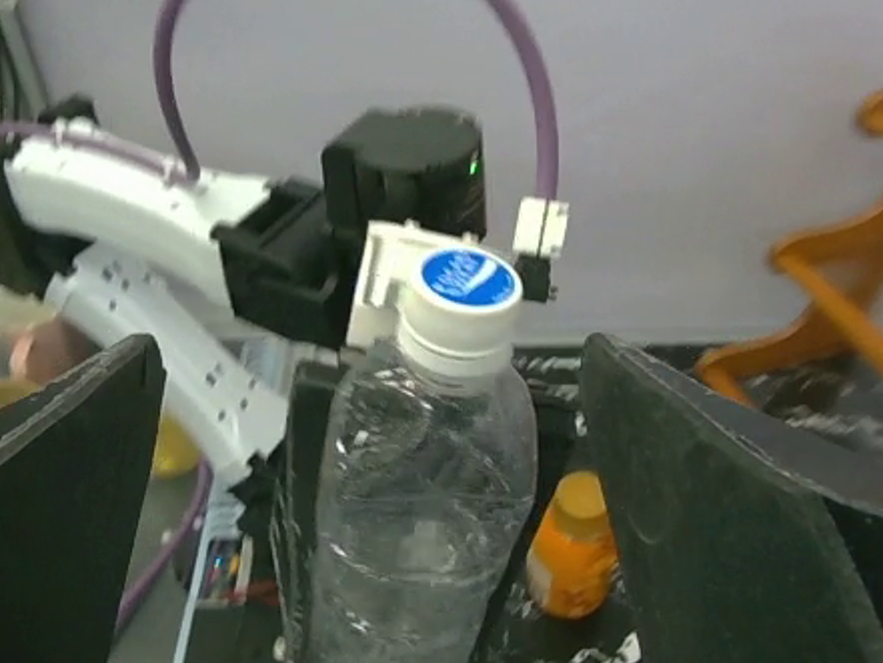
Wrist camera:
[request] If a loop walks image rows from top to bottom, which of the short orange bottle at column 573, row 551 or the cap at column 457, row 311 does it hit first?
[reply] the cap
[request] Relative to the cap at column 457, row 311, does the short orange bottle at column 573, row 551 belong to the background or the foreground of the shot?
[reply] the background
[request] If both were identical tools, which would look smaller to this wrist camera, the short orange bottle at column 573, row 551 or the cap at column 457, row 311?
[reply] the short orange bottle
